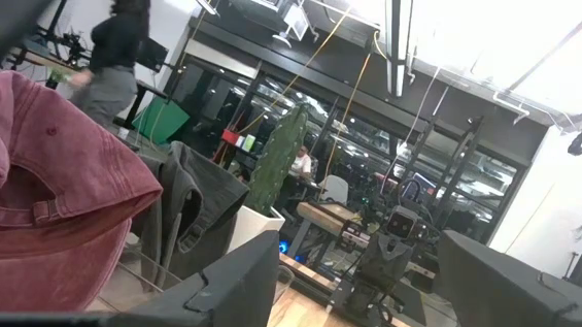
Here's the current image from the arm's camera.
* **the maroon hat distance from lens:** 31 centimeters
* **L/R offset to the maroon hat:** 25 centimeters to the left
